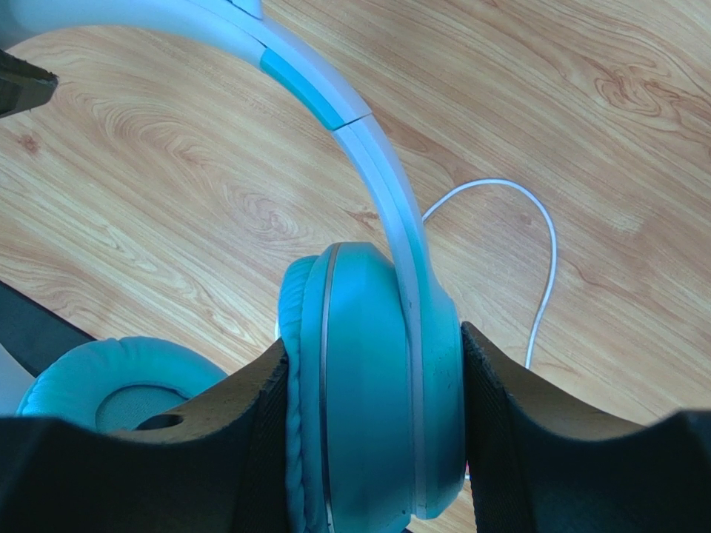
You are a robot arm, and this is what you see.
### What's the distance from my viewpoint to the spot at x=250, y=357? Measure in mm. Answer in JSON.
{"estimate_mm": 383}

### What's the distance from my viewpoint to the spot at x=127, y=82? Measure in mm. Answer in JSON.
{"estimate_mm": 353}

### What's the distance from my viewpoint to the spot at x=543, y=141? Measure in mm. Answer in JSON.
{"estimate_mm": 307}

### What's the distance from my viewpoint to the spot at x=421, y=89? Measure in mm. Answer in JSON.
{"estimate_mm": 315}

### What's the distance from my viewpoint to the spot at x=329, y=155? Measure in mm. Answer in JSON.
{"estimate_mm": 336}

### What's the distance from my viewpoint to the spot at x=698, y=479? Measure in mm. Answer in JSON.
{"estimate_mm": 33}

